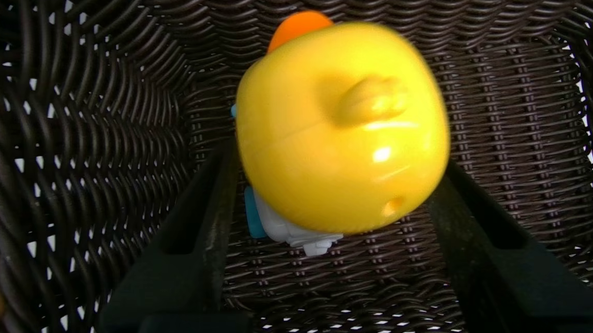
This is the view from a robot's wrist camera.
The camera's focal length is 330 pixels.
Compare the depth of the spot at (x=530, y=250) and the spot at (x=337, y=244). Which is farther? the spot at (x=337, y=244)
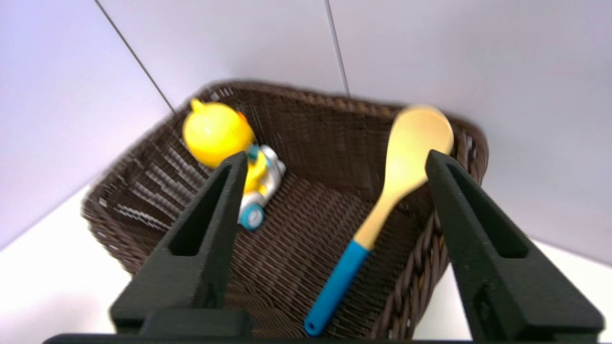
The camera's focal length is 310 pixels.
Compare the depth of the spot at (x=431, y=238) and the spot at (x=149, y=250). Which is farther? the spot at (x=149, y=250)
